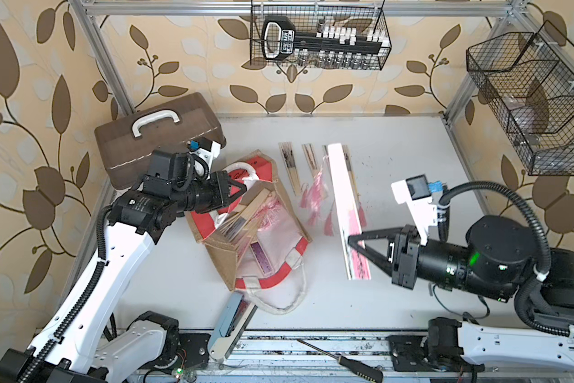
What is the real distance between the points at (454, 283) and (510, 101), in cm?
60.6
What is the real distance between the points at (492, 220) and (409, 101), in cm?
90.5
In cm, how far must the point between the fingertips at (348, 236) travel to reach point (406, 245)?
10.3
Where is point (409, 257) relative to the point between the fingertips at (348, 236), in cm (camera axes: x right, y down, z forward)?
5.6, 0.3, -9.1
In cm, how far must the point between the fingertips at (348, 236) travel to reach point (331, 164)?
11.5
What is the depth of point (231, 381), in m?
0.72
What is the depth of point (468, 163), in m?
1.15
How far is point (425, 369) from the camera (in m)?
0.73
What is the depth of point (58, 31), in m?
0.86
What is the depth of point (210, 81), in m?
1.15
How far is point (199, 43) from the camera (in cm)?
103.2
